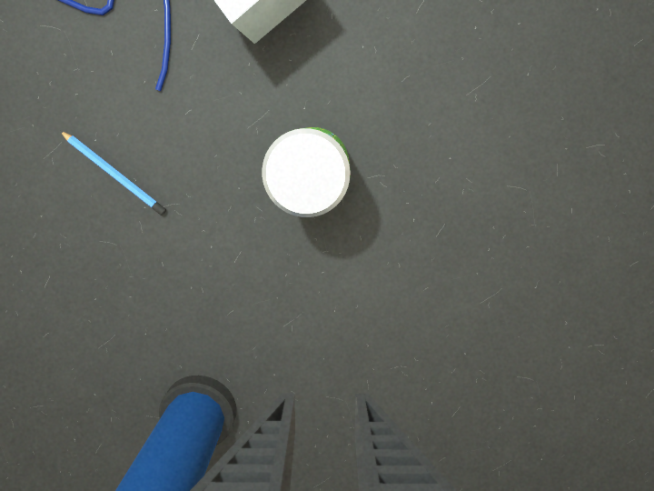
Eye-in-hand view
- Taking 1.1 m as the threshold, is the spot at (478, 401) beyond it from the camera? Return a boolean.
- False
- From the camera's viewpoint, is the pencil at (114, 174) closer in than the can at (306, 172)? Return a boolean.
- False
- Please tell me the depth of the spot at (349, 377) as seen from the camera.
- 0.557 m
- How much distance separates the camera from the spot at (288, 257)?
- 0.523 m
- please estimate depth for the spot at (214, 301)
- 0.539 m
